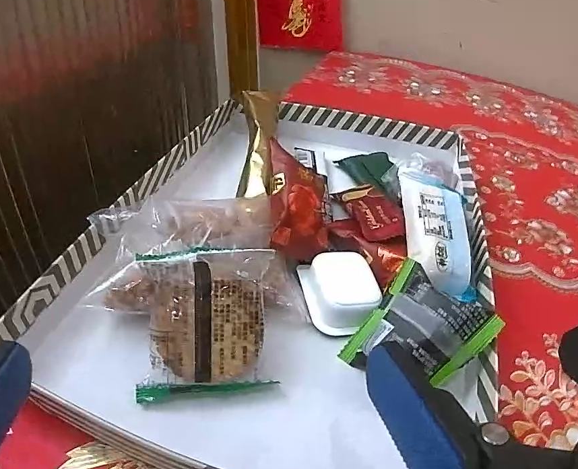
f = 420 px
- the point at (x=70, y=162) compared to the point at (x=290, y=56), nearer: The point at (x=70, y=162)
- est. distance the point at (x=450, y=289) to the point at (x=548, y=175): 0.293 meters
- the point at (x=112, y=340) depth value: 0.199 meters
